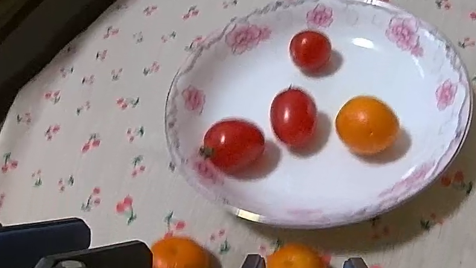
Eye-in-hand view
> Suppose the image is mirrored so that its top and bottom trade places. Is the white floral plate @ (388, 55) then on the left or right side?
right
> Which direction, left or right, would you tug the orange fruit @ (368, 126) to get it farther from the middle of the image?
right
